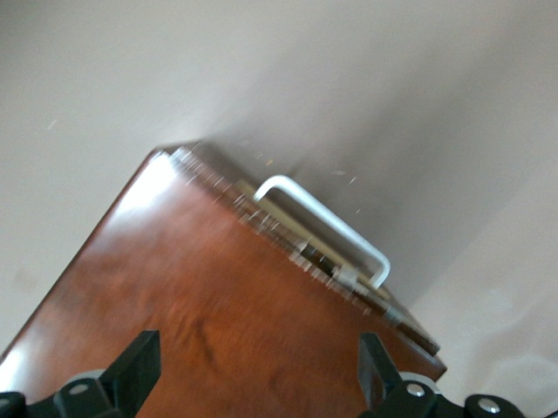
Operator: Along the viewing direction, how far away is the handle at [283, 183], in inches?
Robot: About 13.3 in.
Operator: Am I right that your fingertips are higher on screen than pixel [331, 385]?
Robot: Yes.
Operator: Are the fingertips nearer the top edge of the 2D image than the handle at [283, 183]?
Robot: No.
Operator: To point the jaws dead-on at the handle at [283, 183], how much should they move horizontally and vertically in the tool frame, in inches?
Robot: 0.5 in right, then 3.0 in up.
